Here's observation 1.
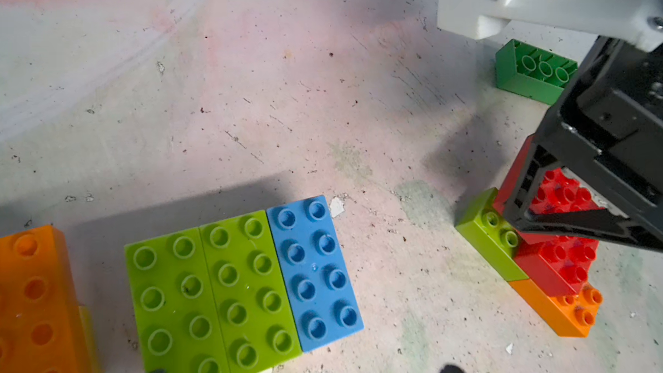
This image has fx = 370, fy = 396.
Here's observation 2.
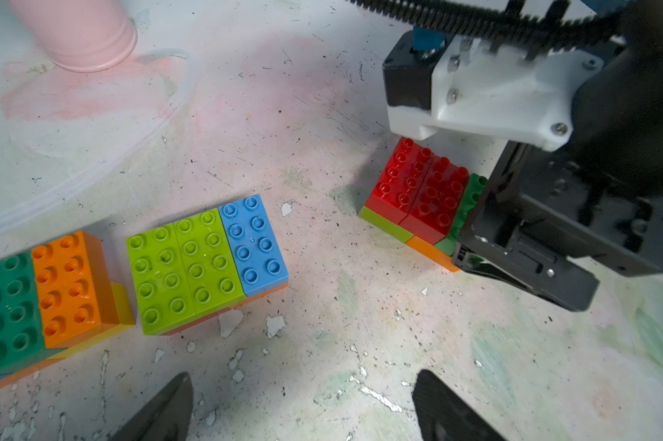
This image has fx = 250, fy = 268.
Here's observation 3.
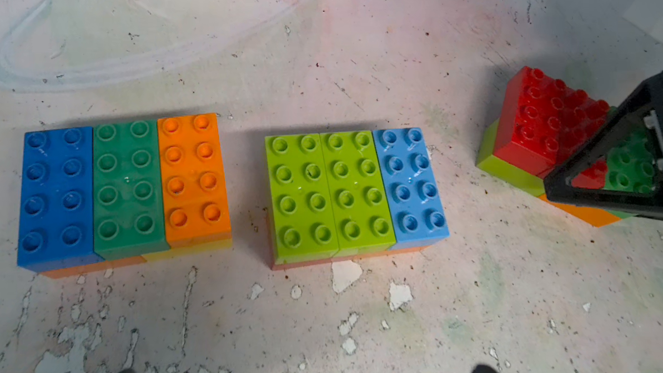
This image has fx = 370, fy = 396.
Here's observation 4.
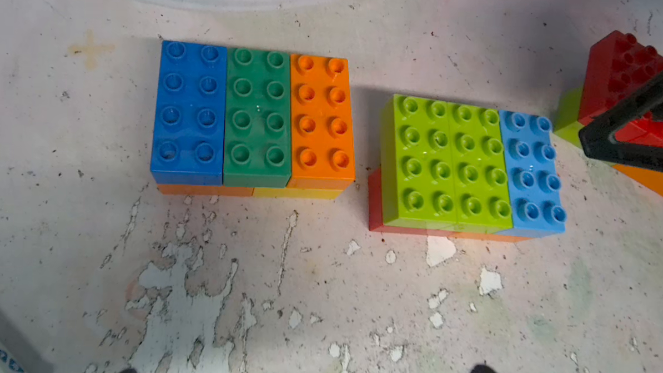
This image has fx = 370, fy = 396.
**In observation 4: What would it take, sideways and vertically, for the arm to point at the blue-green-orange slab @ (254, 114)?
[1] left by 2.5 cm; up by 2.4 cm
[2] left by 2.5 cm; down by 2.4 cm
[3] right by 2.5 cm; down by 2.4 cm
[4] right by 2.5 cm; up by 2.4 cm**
[1]

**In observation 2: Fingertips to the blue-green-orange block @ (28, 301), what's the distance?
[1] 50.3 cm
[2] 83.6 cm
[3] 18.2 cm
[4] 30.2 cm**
[3]

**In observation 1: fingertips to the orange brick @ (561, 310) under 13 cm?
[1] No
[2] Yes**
[1]

